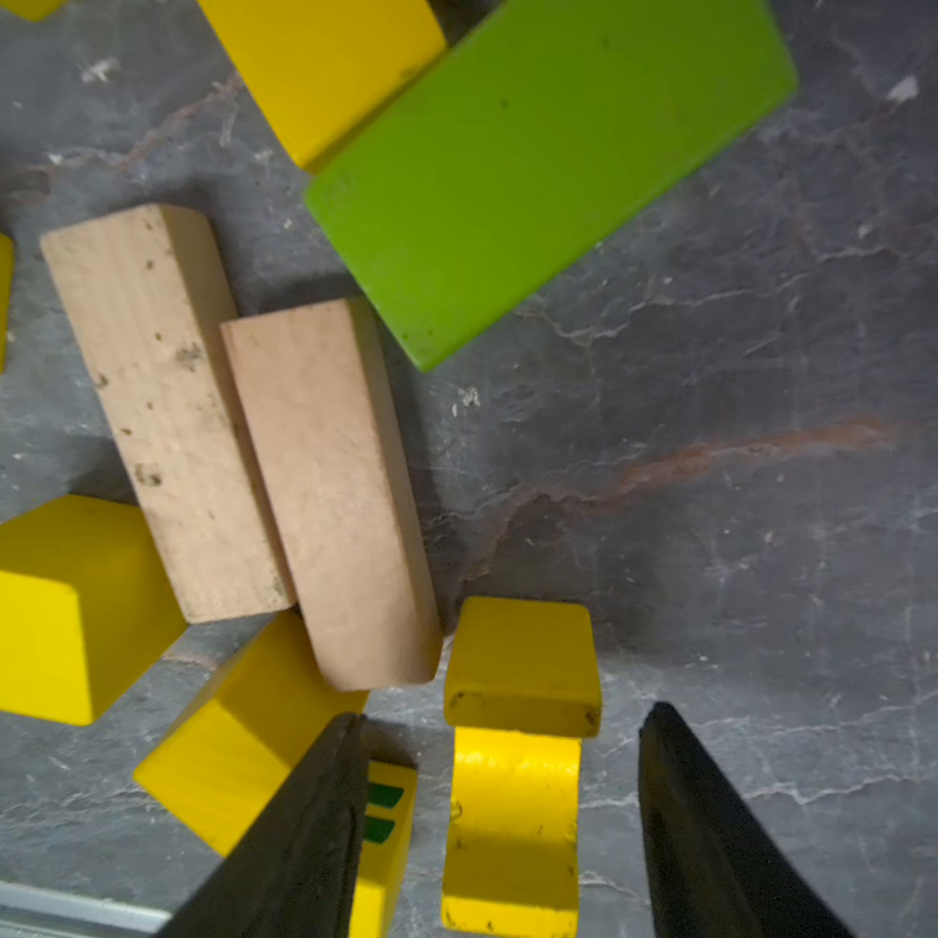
Seen from the camera, the green block at x=548, y=162 lies at a depth of 7 centimetres.
Seen from the camera, the single yellow block at x=510, y=819 lies at a depth of 12 centimetres.
The planar move that aligns the end effector with the green block at x=548, y=162 is 1 centimetre to the right and 9 centimetres up.
